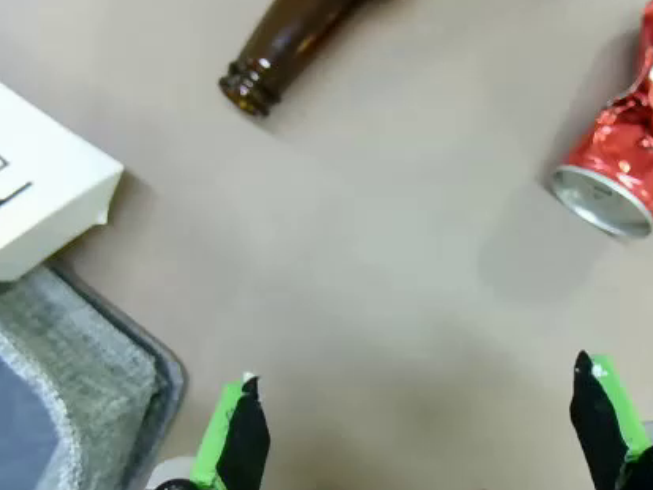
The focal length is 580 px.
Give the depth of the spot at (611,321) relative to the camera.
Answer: It's 225 millimetres away.
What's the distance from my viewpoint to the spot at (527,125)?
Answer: Maybe 243 millimetres.
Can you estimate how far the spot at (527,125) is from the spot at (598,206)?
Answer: My estimate is 48 millimetres.
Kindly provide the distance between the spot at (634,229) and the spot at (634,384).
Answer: I'd say 68 millimetres.
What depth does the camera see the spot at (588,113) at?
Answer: The depth is 242 millimetres.
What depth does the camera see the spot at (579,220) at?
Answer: I'd say 234 millimetres.
